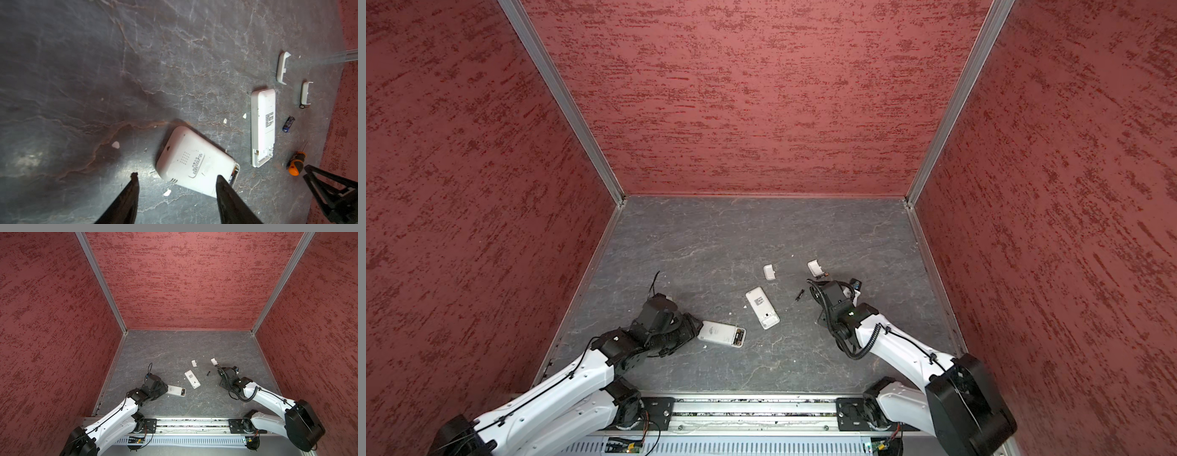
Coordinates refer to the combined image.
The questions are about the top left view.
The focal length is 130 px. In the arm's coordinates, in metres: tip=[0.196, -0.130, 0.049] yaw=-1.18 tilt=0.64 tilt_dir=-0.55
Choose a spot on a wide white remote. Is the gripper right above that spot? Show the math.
Wide white remote: pixel (195, 165)
Where the gripper would land: (154, 159)
Offset right in the image ≈ 0.043 m
Offset up in the image ≈ -0.010 m
Image right, in the arm's axes = (cos(yaw), sin(yaw)) = (cos(-1.18), sin(-1.18)) = (0.381, -0.925)
Image up, in the arm's axes = (-sin(yaw), cos(yaw)) = (0.925, 0.381)
Move = offset right × image right + offset up × image up = 0.043 × (0.381, -0.925) + (-0.010) × (0.925, 0.381) = (0.007, -0.044) m
Target = tip + move = (0.196, -0.130) + (0.007, -0.044) = (0.203, -0.174) m
Distance to move = √(0.007² + (-0.044)²) = 0.045 m
Lined up (within 0.02 m)? 0.045 ≥ 0.02, so no
